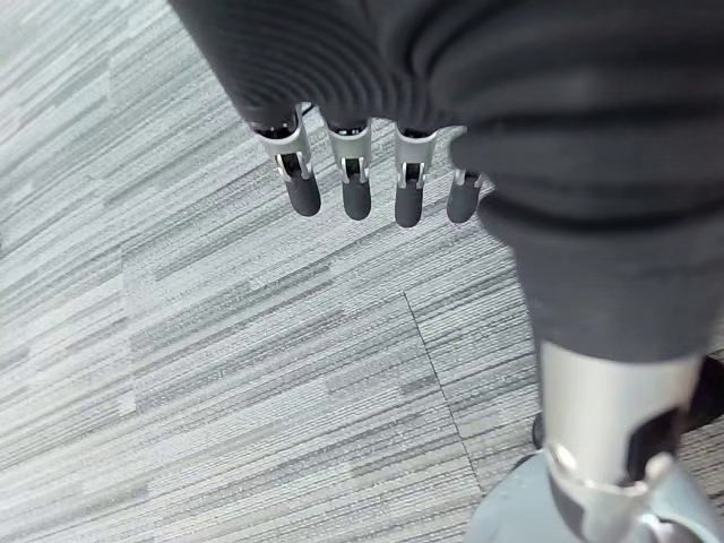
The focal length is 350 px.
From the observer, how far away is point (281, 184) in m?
0.540

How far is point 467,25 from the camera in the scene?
2.06 inches

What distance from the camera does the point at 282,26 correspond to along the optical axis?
6.5 cm

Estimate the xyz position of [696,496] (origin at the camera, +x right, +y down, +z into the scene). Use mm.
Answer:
(132, 82, 142)

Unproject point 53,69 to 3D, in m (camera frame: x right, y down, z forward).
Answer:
(-0.733, -0.520, 0.808)

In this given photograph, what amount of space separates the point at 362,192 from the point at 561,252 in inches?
5.62

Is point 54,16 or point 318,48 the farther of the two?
point 54,16

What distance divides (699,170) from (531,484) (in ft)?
0.539

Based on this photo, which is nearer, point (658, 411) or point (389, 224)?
point (658, 411)

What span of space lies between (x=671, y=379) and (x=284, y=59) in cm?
9.7

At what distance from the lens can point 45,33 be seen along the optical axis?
0.863m

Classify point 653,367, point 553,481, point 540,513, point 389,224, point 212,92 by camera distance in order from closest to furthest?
1. point 653,367
2. point 553,481
3. point 540,513
4. point 389,224
5. point 212,92

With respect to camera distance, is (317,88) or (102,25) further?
(102,25)

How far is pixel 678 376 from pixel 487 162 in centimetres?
5.2

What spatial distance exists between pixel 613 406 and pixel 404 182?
134mm

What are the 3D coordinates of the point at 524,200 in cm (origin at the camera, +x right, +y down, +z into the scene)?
(2.6, -1.6, 6.0)

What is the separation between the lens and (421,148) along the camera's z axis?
0.499 feet

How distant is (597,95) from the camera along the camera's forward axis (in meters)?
0.046

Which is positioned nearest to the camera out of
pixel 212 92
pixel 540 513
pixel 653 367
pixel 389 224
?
pixel 653 367

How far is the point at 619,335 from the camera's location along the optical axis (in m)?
0.061

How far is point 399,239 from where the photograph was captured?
47.2 centimetres

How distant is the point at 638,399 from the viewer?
6.6 cm

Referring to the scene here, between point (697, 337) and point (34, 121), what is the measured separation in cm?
115.1
